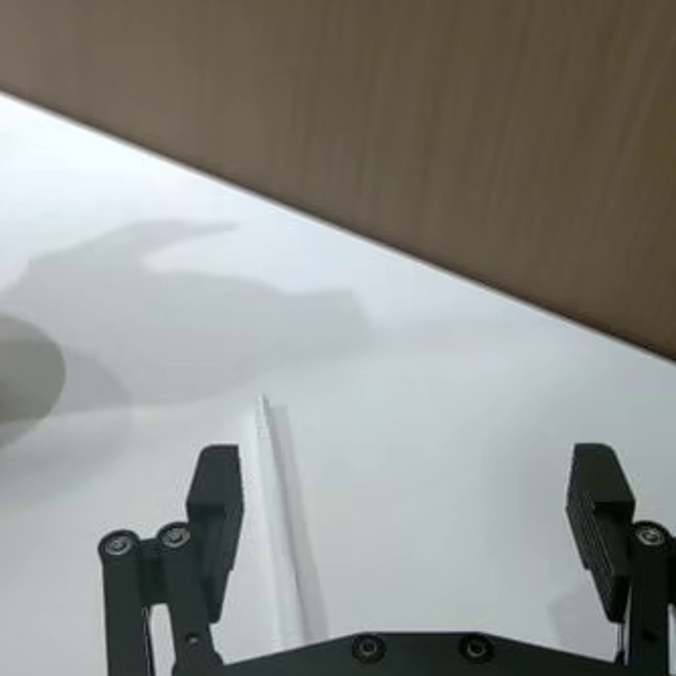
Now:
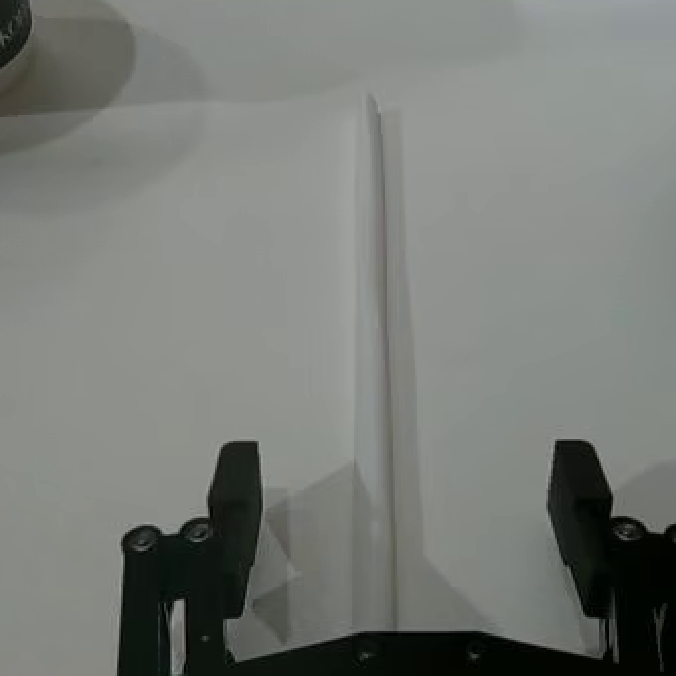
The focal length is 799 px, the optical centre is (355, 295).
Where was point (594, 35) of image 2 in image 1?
[425, 334]
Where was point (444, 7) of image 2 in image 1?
[310, 317]
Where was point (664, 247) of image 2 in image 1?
[498, 498]
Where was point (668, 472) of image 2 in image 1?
out of view
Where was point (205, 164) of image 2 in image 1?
[134, 460]
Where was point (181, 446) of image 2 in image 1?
out of view
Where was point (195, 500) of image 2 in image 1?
out of view
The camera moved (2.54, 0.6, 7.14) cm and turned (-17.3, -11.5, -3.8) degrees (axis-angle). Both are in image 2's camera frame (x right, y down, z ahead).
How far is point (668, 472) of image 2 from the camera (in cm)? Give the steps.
Match in image 1: out of view, so can't triangulate
Depth by eye: about 20.2 cm
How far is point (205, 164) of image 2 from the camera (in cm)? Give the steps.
Match in image 1: (134, 460)
Lens distortion: small
Without the rotation = (134, 460) rotated by (17.3, 11.5, 3.8) degrees = (300, 205)
Disparity in x = 300 - 205 = 95 px
Pixels from centre = 300 - 355 = -55 px
Depth = (focal length * move right - pixels from centre * move ahead) / disparity = (799 * 2.54 - (-55) * 7.14) / 95 = (2029.46 - (-392.7)) / 95 = 2422.16 / 95 = 25.5 cm
